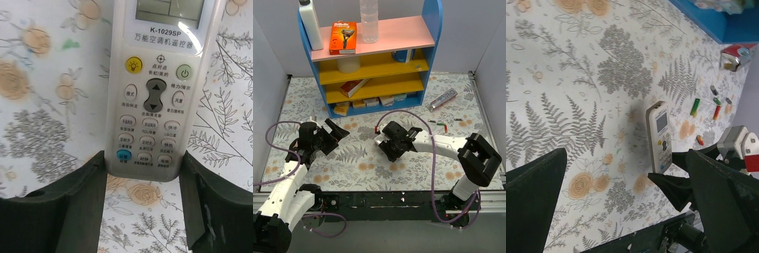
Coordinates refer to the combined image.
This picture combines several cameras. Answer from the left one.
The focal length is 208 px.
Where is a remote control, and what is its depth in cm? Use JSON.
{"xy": [159, 105], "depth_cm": 11.1}
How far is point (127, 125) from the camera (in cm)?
11.6
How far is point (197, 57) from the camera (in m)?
0.10
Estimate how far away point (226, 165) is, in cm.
17.9
